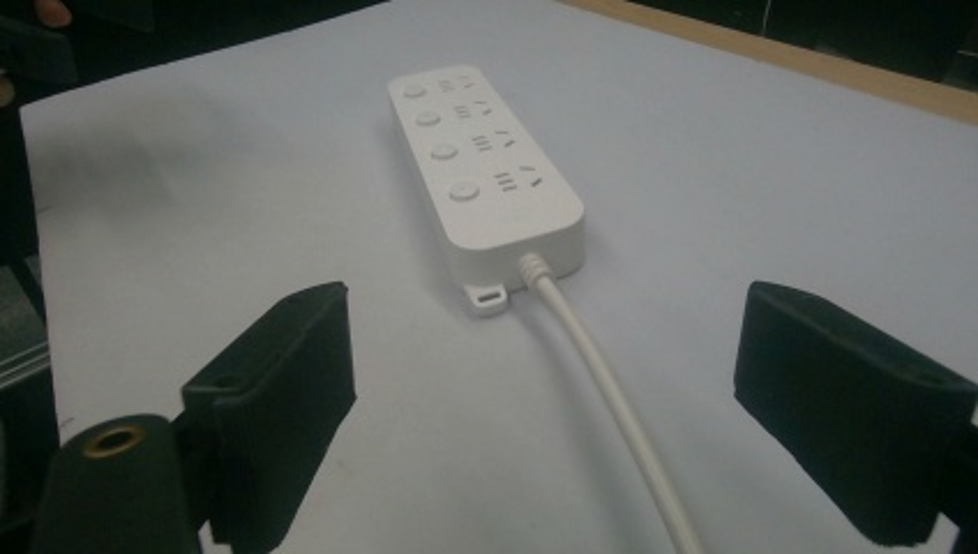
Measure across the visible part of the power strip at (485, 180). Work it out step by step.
Physical size ≈ 6.8 cm
Edges: (430, 202), (548, 157)
Size in pixels = √((548 − 430)² + (202 − 157)²) = 126 px
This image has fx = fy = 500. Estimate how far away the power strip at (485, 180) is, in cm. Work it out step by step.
Distance = focal length × physical size ÷ size in pixels = 500 × 6.8 ÷ 126 = 27.0 cm
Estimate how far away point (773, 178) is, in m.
0.293
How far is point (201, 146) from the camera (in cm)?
37.4
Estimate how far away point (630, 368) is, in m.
0.209
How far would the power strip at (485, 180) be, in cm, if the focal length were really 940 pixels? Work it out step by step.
Distance = focal length × physical size ÷ size in pixels = 940 × 6.8 ÷ 126 = 50.7 cm
